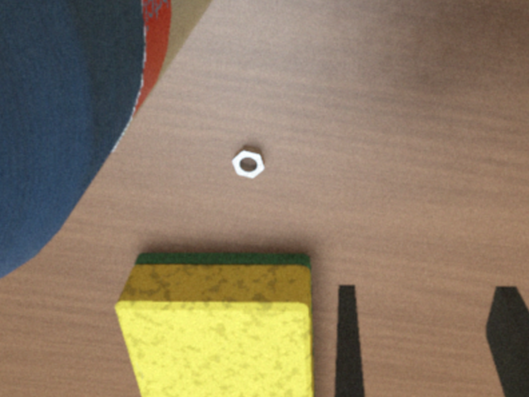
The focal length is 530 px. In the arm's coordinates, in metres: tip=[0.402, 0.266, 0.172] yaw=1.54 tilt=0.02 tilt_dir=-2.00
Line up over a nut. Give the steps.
Nut: pixel (245, 167)
Spot straight below the gripper: (389, 140)
Gap right in the picture: about -0.051 m
Gap up in the picture: about -0.011 m
Picture right, in the arm's axes = (cos(yaw), sin(yaw)) = (cos(1.54), sin(1.54)) = (0.031, 1.000)
Picture up, in the arm's axes = (-sin(yaw), cos(yaw)) = (-1.000, 0.031)
Move = gap right * picture right + gap up * picture up = -0.051 * (0.031, 1.000) + (-0.011) * (-1.000, 0.031) = (0.009, -0.051) m
Goal = tip + move = (0.402, 0.266) + (0.009, -0.051) = (0.411, 0.215) m
Length of the move = sqrt(0.009^2 + (-0.051)^2) = 0.052 m
Lined up to begin with (within 0.02 m)? 0.052 >= 0.02, so no
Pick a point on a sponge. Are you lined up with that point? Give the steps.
Sponge: pixel (223, 356)
Spot straight below the gripper: (389, 140)
Gap right in the picture: about -0.060 m
Gap up in the picture: about -0.079 m
Picture right, in the arm's axes = (cos(yaw), sin(yaw)) = (cos(1.54), sin(1.54)) = (0.031, 1.000)
Picture up, in the arm's axes = (-sin(yaw), cos(yaw)) = (-1.000, 0.031)
Move = gap right * picture right + gap up * picture up = -0.060 * (0.031, 1.000) + (-0.079) * (-1.000, 0.031) = (0.077, -0.062) m
Goal = tip + move = (0.402, 0.266) + (0.077, -0.062) = (0.479, 0.204) m
Length of the move = sqrt(0.077^2 + (-0.062)^2) = 0.099 m
Lined up (within 0.02 m)? 0.099 >= 0.02, so no
